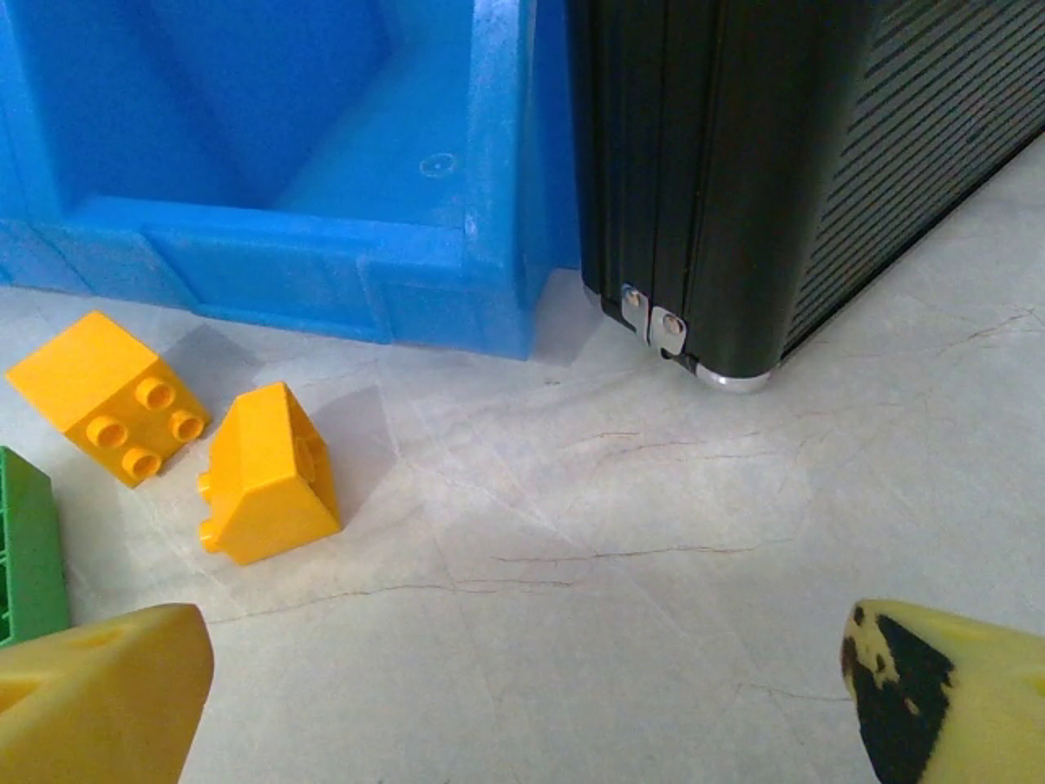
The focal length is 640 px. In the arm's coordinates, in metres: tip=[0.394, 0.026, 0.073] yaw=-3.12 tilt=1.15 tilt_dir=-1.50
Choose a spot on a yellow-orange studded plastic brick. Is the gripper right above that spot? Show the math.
Yellow-orange studded plastic brick: pixel (266, 485)
Spot straight below the gripper: (555, 730)
Offset right in the picture ≈ -0.065 m
Offset up in the picture ≈ 0.048 m
Picture right, in the arm's axes = (cos(yaw), sin(yaw)) = (cos(-3.12), sin(-3.12)) = (-1.000, -0.022)
Picture up, in the arm's axes = (-sin(yaw), cos(yaw)) = (0.022, -1.000)
Move = offset right × picture right + offset up × picture up = -0.065 × (-1.000, -0.022) + 0.048 × (0.022, -1.000) = (0.066, -0.047) m
Target = tip + move = (0.394, 0.026) + (0.066, -0.047) = (0.460, -0.021) m
Distance to move = √(0.066² + (-0.047)²) = 0.081 m
Lined up (within 0.02 m)? 0.081 ≥ 0.02, so no
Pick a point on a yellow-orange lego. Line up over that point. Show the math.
Yellow-orange lego: pixel (95, 379)
Spot straight below the gripper: (555, 730)
Offset right in the picture ≈ -0.124 m
Offset up in the picture ≈ 0.086 m
Picture right, in the arm's axes = (cos(yaw), sin(yaw)) = (cos(-3.12), sin(-3.12)) = (-1.000, -0.022)
Picture up, in the arm's axes = (-sin(yaw), cos(yaw)) = (0.022, -1.000)
Move = offset right × picture right + offset up × picture up = -0.124 × (-1.000, -0.022) + 0.086 × (0.022, -1.000) = (0.126, -0.083) m
Target = tip + move = (0.394, 0.026) + (0.126, -0.083) = (0.520, -0.057) m
Distance to move = √(0.126² + (-0.083)²) = 0.151 m
Already lined up (within 0.02 m)? 0.151 ≥ 0.02, so no
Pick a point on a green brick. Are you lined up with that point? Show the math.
Green brick: pixel (35, 605)
Spot straight below the gripper: (555, 730)
Offset right in the picture ≈ -0.126 m
Offset up in the picture ≈ 0.028 m
Picture right, in the arm's axes = (cos(yaw), sin(yaw)) = (cos(-3.12), sin(-3.12)) = (-1.000, -0.022)
Picture up, in the arm's axes = (-sin(yaw), cos(yaw)) = (0.022, -1.000)
Move = offset right × picture right + offset up × picture up = -0.126 × (-1.000, -0.022) + 0.028 × (0.022, -1.000) = (0.127, -0.025) m
Target = tip + move = (0.394, 0.026) + (0.127, -0.025) = (0.521, 0.001) m
Distance to move = √(0.127² + (-0.025)²) = 0.129 m
Lined up (within 0.02 m)? 0.129 ≥ 0.02, so no
